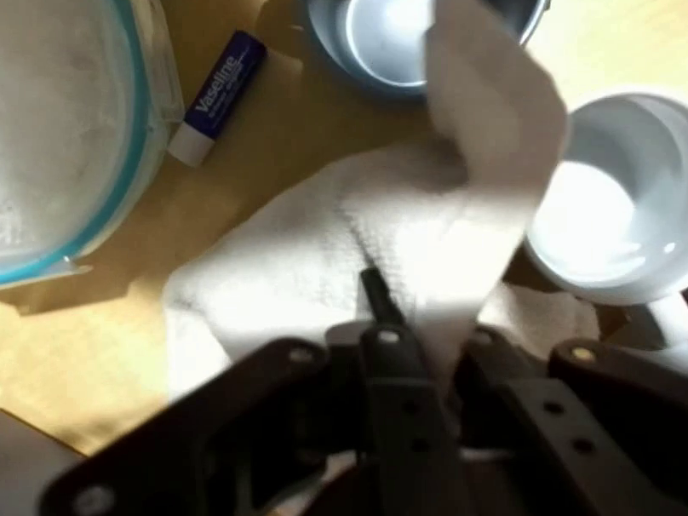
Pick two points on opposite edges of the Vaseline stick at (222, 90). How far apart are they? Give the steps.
True size ~ 7.1 cm
Opposite edges: (180, 161), (255, 36)
Apparent size = sqrt((255 - 180)**2 + (161 - 36)**2) = 146 px
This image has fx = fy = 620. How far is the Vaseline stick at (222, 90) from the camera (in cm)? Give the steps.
Distance from the camera = focal length * true size / apparent size = 620 * 7.1 / 146 = 30.2 cm
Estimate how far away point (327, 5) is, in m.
0.263
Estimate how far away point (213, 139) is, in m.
0.314
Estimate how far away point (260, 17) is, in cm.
31.2
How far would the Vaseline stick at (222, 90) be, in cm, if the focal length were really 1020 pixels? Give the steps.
Distance from the camera = focal length * true size / apparent size = 1020 * 7.1 / 146 = 49.6 cm
